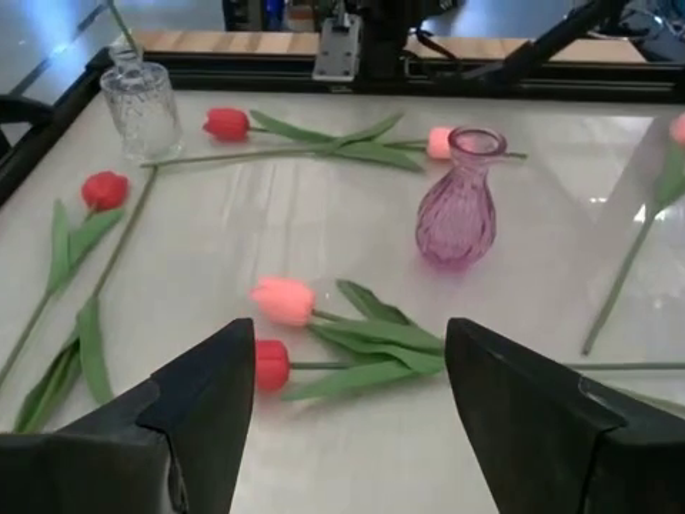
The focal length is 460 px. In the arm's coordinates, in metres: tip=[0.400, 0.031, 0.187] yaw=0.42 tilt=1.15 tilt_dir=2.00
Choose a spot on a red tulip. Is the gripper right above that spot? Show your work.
Red tulip: at (270, 363)
Going straight down, the gripper lands: below the image
Offset right in the image ≈ -0.036 m
Offset up in the image ≈ 0.095 m
Image right, in the arm's axes = (cos(yaw), sin(yaw)) = (cos(0.42), sin(0.42)) = (0.913, 0.408)
Image up, in the arm's axes = (-sin(yaw), cos(yaw)) = (-0.408, 0.913)
Move = offset right × image right + offset up × image up = -0.036 × (0.913, 0.408) + 0.095 × (-0.408, 0.913) = (-0.072, 0.072) m
New position = tip + move = (0.400, 0.031) + (-0.072, 0.072) = (0.328, 0.103) m
Length of the move = √((-0.072)² + 0.072²) = 0.102 m
Lined up (within 0.02 m)? 0.102 ≥ 0.02, so no
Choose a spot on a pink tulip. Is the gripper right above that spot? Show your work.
Pink tulip: at (281, 299)
Going straight down, the gripper lands: below the image
Offset right in the image ≈ -0.031 m
Offset up in the image ≈ 0.146 m
Image right, in the arm's axes = (cos(yaw), sin(yaw)) = (cos(0.42), sin(0.42)) = (0.913, 0.408)
Image up, in the arm's axes = (-sin(yaw), cos(yaw)) = (-0.408, 0.913)
Move = offset right × image right + offset up × image up = -0.031 × (0.913, 0.408) + 0.146 × (-0.408, 0.913) = (-0.088, 0.121) m
New position = tip + move = (0.400, 0.031) + (-0.088, 0.121) = (0.312, 0.152) m
Length of the move = √((-0.088)² + 0.121²) = 0.150 m
Lined up (within 0.02 m)? 0.150 ≥ 0.02, so no
